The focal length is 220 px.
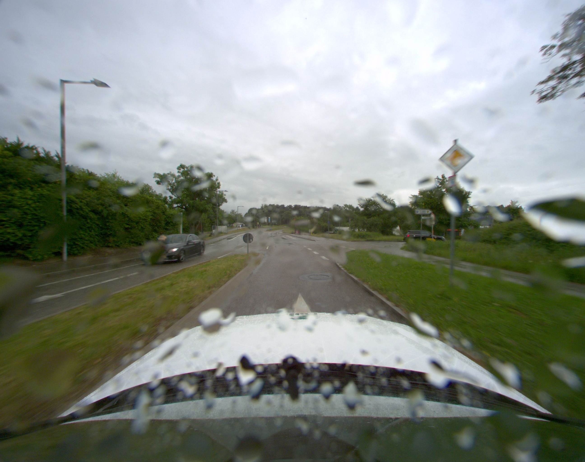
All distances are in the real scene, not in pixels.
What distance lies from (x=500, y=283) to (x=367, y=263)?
4.06 m

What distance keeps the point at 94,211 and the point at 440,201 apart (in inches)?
1410

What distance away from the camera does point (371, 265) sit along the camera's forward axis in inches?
298

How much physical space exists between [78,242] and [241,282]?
32.8 feet

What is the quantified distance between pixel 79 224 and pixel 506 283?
15.8 metres

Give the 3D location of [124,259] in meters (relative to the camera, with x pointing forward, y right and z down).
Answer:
(13.92, -10.93, 1.86)

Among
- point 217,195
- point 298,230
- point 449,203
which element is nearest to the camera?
point 449,203

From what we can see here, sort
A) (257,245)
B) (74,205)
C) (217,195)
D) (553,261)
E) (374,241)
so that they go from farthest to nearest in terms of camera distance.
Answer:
(217,195)
(374,241)
(257,245)
(74,205)
(553,261)

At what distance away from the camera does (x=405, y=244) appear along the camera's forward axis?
16406 millimetres

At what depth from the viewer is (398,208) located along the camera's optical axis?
37.7 m

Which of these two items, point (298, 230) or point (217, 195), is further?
point (298, 230)

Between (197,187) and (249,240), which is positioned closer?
(249,240)

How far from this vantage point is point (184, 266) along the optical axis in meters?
9.94

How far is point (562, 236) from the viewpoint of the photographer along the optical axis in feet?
27.0

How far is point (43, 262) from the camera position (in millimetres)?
9243

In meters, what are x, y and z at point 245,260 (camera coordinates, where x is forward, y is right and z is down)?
(10.02, -2.33, 1.39)

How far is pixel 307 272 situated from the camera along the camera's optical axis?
313 inches

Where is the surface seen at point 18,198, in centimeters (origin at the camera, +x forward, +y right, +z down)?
(872, -1109, -122)

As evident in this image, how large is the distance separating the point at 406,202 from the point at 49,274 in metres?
20.4

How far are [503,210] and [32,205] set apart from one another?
5059 cm

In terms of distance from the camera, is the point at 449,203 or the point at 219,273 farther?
the point at 449,203

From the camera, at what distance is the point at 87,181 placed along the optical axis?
13.3 m

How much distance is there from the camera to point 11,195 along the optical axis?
28.4 ft
